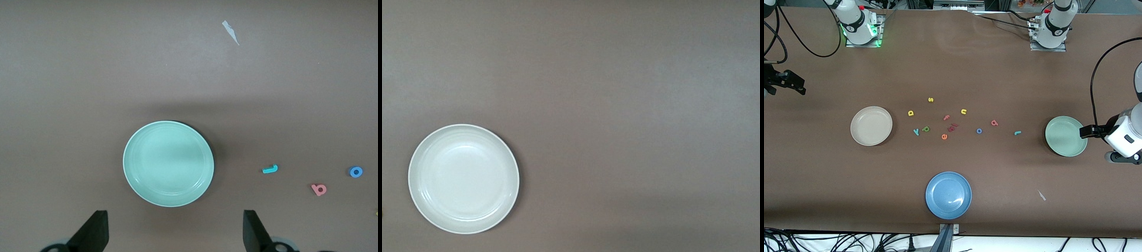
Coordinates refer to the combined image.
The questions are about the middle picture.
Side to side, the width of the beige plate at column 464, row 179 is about 7.8 inches.
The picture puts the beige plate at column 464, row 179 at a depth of 21.6 inches.
